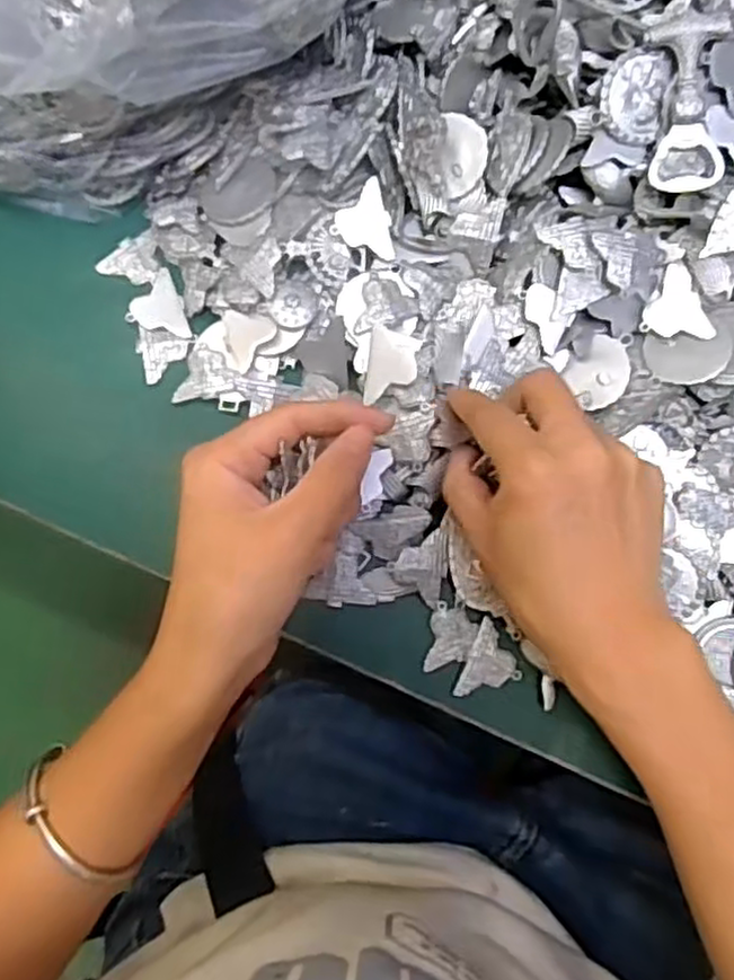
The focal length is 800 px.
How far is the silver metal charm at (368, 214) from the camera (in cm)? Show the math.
Edges: (366, 180), (394, 259)
Actual size ≈ 3.8 cm
Apparent size = √((394 - 366)² + (259 - 180)²) = 84 px
Distance from the camera = focal length · actual size / apparent size = 800 · 3.8 / 84 = 36.2 cm
